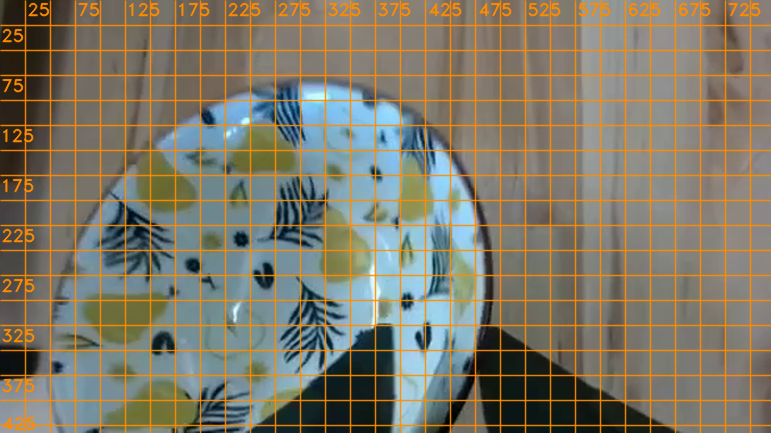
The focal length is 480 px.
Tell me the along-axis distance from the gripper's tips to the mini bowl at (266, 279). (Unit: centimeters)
2.1
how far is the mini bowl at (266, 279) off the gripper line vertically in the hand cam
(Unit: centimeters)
up by 1.0
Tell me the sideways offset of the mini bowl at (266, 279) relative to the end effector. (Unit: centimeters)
left by 4.6
